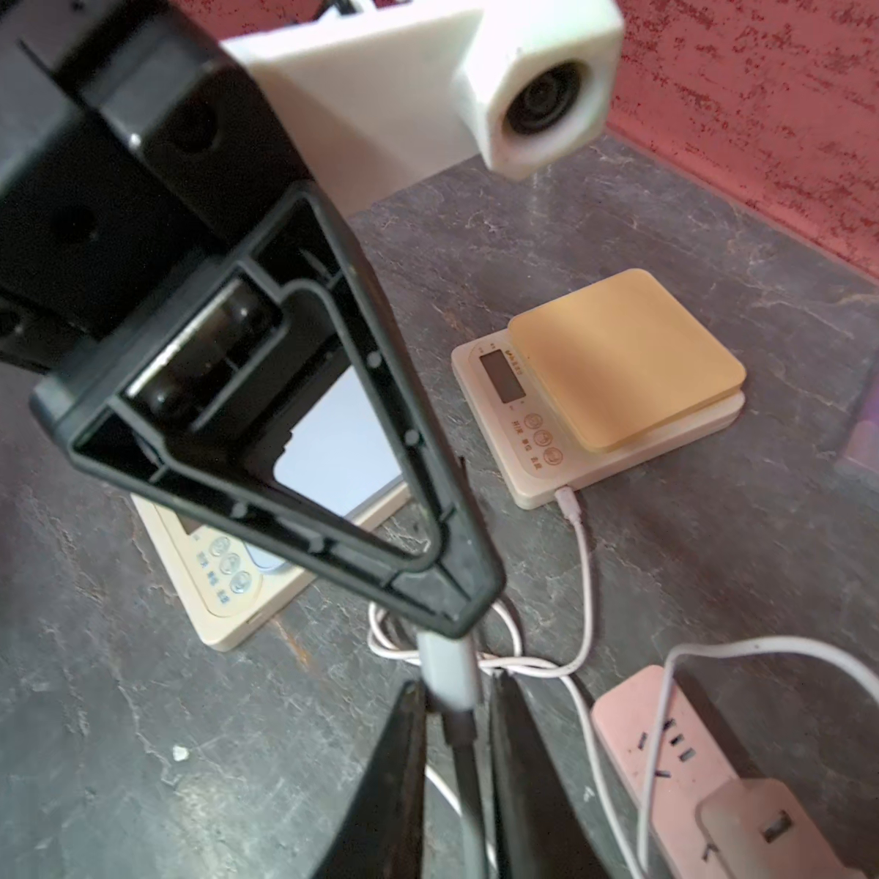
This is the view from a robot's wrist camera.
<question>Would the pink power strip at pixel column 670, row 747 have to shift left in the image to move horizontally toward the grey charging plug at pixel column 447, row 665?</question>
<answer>yes</answer>
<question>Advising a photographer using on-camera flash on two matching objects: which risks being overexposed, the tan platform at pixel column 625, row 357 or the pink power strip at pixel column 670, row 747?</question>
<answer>the pink power strip</answer>
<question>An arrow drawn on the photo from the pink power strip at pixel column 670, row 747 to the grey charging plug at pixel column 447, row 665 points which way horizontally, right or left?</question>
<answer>left</answer>
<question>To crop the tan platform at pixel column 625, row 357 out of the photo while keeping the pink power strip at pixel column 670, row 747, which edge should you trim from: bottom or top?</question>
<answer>top</answer>
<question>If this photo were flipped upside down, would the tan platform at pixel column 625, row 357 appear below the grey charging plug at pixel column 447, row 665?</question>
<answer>yes</answer>
